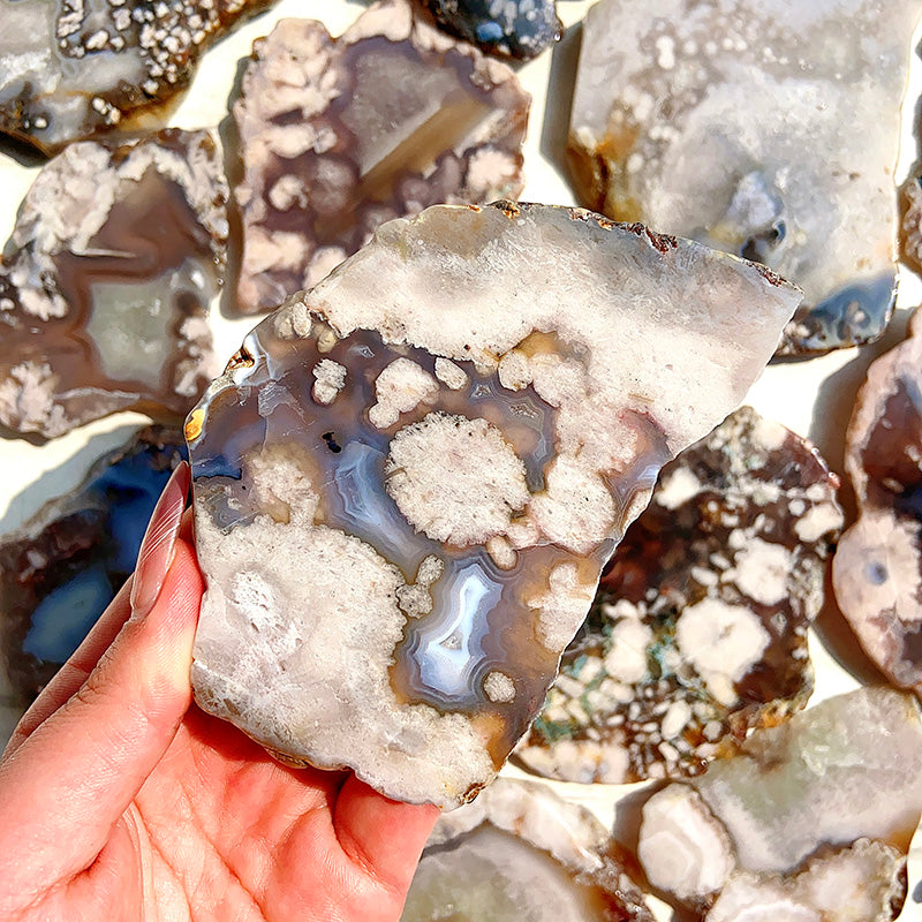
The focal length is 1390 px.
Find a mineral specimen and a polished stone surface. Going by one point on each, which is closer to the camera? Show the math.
Mineral specimen: at (450, 478), depth ≈ 20.7 cm
Polished stone surface: at (698, 614), depth ≈ 26.5 cm
Comparison: 20.7 < 26.5
Closer: mineral specimen
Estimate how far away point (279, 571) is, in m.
0.205
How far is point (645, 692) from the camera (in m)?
0.266
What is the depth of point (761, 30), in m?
0.270
